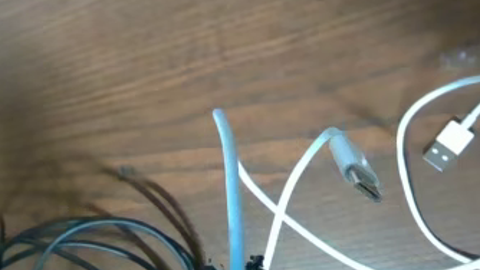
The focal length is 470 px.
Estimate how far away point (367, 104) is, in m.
0.272
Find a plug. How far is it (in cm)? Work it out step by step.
Position in the image: (451, 141)
Edge pixels: (432, 164), (464, 127)
Apparent size = √((464 - 432)² + (164 - 127)²) = 49 px
Actual size ≈ 2.6 cm
Depth = focal length · actual size / apparent size = 470 · 2.6 / 49 = 24.9 cm
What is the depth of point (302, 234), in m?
0.281
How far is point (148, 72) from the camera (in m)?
0.332
